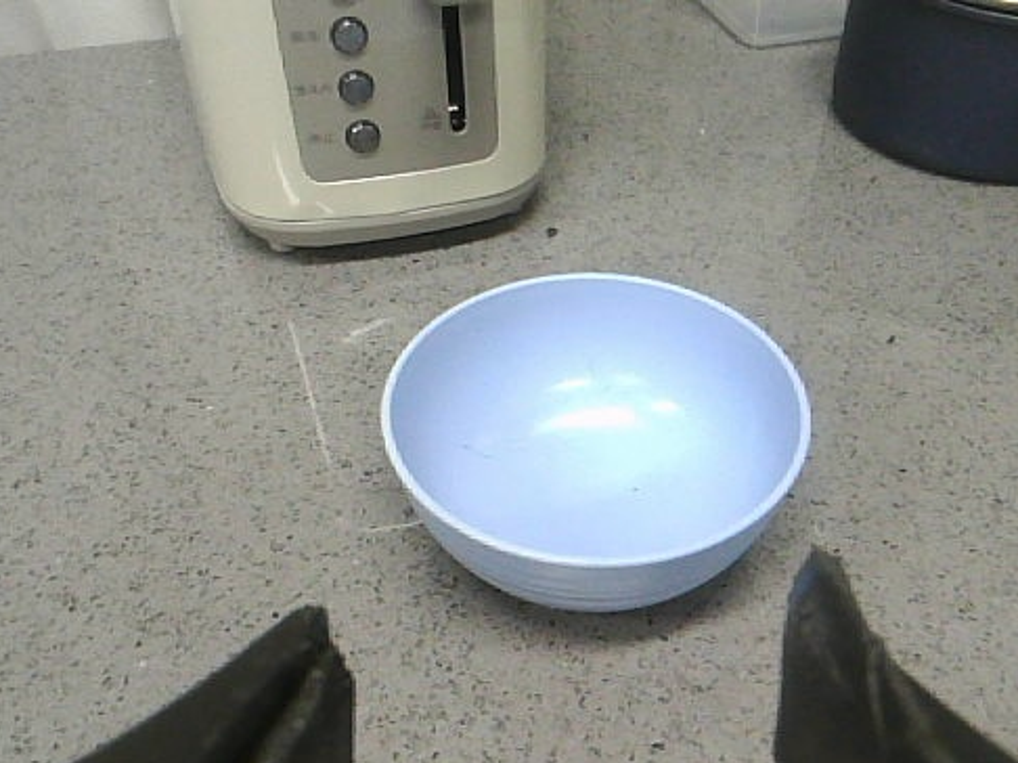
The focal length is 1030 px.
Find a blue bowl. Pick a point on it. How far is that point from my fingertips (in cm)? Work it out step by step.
Where the fingertips would meet: at (581, 754), depth ≈ 11.6 cm
Blue bowl: at (595, 430), depth ≈ 37.6 cm
Ahead = object depth - fingertip depth = 37.6 - 11.6 = 26.0 cm
Right of the fingertips ≈ 0.4 cm
Down from the fingertips ≈ -4.4 cm
Distance = √(ahead² + right² + down²) = √(26.0² + 0.4² + (-4.4)²) = 26.4 cm
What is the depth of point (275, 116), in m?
0.405
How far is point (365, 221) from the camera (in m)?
0.444
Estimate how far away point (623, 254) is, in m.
0.473
